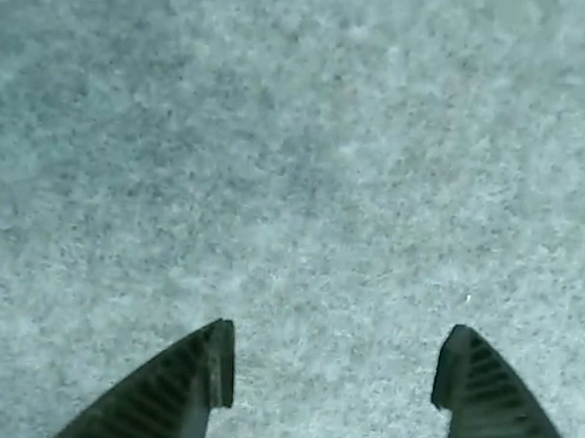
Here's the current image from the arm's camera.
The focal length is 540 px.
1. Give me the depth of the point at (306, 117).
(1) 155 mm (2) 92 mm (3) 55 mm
1
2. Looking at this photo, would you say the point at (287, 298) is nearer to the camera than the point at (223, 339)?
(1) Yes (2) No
2
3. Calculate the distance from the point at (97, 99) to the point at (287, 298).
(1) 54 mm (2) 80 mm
2
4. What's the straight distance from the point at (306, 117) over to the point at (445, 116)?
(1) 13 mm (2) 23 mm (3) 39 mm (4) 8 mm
3
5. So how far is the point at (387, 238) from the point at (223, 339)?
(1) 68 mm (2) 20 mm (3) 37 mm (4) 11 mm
1
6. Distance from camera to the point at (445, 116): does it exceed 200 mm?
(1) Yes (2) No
2
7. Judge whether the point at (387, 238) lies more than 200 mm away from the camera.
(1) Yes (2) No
2
